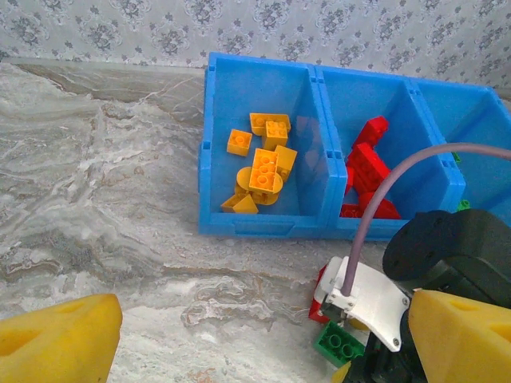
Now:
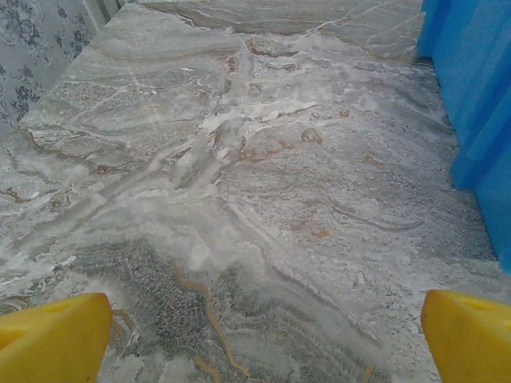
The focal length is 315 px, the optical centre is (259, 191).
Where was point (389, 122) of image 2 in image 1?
[177, 161]
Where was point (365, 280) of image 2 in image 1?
[157, 233]
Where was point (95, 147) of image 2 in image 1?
[13, 183]
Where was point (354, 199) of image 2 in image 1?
[156, 201]
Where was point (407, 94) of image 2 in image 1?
[188, 145]
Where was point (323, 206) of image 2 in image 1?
[142, 205]
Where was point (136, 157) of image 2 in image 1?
[42, 187]
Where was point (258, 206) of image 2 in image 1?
[112, 208]
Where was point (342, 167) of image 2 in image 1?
[152, 186]
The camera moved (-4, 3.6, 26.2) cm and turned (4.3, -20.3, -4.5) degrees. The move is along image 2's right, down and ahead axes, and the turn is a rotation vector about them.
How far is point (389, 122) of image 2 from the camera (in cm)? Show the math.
Match in image 1: (177, 161)
Lens distortion: small
Corrected for the turn = (177, 161) rotated by (-4.3, 20.3, 4.5) degrees = (292, 184)
Parallax in x = 292 - 389 = -97 px
Pixels from centre = 292 - 259 = 33 px
Depth = (focal length * move right - pixels from centre * move ahead) / parallax = (315 * (-4) - 33 * 26.2) / (-97) = (-1260 - 864.6) / (-97) = -2124.6 / (-97) = 21.9 cm
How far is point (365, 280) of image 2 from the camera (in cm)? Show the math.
Match in image 1: (157, 233)
Lens distortion: small
Corrected for the turn = (157, 233) rotated by (-4.3, 20.3, 4.5) degrees = (268, 251)
Parallax in x = 268 - 365 = -97 px
Pixels from centre = 268 - 259 = 9 px
Depth = (focal length * move right - pixels from centre * move ahead) / parallax = (315 * (-4) - 9 * 26.2) / (-97) = (-1260 - 235.8) / (-97) = -1495.8 / (-97) = 15.4 cm
